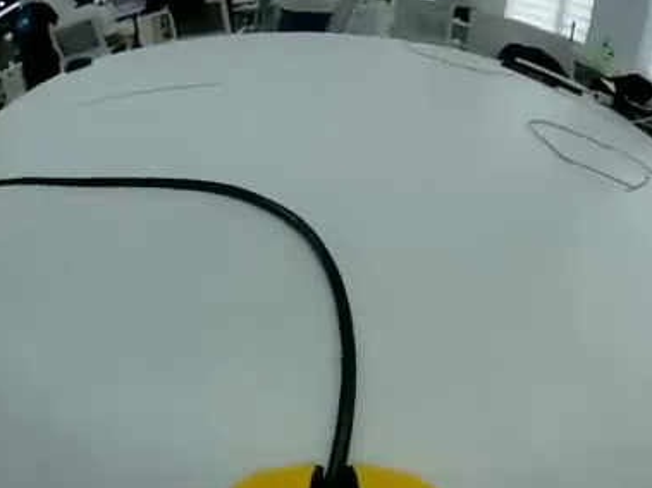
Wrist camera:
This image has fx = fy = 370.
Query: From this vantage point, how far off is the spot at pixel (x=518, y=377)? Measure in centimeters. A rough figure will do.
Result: 15 centimeters or so.
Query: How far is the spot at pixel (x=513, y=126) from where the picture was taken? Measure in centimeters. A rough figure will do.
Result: About 41 centimeters from the camera.
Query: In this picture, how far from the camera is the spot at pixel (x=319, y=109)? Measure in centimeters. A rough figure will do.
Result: Roughly 39 centimeters.
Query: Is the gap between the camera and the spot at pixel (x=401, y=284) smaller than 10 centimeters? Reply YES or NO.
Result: NO.
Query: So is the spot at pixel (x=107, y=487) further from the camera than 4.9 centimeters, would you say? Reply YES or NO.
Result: YES.
